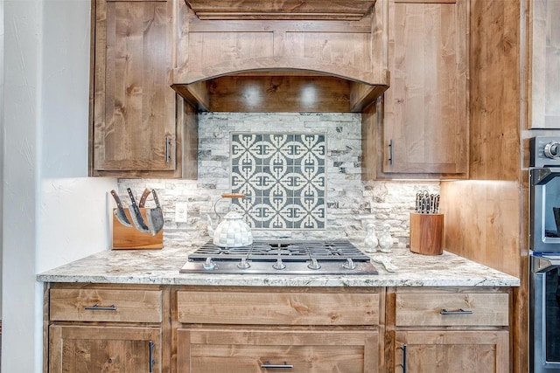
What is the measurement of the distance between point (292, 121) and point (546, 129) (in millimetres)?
1312

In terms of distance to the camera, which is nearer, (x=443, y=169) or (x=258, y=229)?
(x=443, y=169)

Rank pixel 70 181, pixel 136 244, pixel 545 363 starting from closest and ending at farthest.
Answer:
pixel 545 363 < pixel 70 181 < pixel 136 244

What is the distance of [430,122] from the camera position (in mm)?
1811

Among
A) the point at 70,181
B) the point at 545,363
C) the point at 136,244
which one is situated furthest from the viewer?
the point at 136,244

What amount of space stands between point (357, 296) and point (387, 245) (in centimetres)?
62

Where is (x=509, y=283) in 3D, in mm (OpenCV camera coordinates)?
(979, 414, 1475)

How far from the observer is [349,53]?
1693mm

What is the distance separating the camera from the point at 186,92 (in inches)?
70.1

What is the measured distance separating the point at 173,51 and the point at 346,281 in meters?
1.33

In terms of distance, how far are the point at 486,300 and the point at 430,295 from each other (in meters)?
0.24

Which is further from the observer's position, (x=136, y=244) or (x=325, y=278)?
(x=136, y=244)

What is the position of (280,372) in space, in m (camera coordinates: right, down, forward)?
(0.00, 0.81, 1.51)

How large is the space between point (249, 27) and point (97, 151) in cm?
104

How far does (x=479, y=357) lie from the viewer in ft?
4.90

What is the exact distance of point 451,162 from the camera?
1.81 m

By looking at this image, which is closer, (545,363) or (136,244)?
(545,363)

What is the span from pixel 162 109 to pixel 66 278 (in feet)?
3.06

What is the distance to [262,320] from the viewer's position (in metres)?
1.51

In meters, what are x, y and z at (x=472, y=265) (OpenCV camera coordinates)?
(0.97, 0.39, 1.73)

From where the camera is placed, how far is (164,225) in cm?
225

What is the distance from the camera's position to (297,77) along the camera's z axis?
2.20 meters

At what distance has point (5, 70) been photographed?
1545 mm
